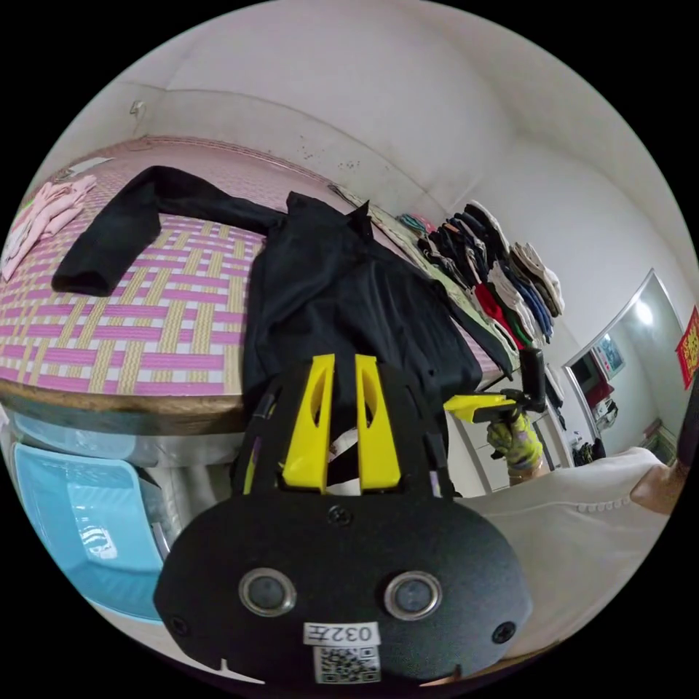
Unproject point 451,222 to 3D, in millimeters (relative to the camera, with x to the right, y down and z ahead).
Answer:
(501, -675, 828)

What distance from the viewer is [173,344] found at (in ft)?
0.394

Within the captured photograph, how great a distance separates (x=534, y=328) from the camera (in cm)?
61.7

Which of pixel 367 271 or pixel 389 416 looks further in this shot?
pixel 367 271

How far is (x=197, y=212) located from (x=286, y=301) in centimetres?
23.5

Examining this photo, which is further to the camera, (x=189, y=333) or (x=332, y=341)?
(x=332, y=341)

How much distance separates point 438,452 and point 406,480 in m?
0.017

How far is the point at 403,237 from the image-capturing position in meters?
0.972

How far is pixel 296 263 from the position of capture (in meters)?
0.239

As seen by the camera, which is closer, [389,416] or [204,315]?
[389,416]

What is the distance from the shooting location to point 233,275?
192 mm

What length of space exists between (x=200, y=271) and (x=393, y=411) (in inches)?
8.84

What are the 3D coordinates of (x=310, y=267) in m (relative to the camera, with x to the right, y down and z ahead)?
(-0.055, -0.119, 0.255)

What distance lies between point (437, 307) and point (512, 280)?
0.425 m

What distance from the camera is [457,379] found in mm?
340

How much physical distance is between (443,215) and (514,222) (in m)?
0.786

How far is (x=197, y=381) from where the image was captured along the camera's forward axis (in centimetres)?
11.9

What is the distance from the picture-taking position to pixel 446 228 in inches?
32.25

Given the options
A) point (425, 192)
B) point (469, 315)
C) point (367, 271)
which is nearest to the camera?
point (367, 271)

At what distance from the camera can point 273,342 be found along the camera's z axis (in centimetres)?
16.4

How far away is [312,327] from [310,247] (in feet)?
0.541

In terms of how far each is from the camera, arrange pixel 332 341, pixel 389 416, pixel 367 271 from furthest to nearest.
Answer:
pixel 367 271, pixel 332 341, pixel 389 416

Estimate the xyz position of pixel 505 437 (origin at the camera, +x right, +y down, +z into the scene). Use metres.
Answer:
(0.247, 0.129, 0.260)
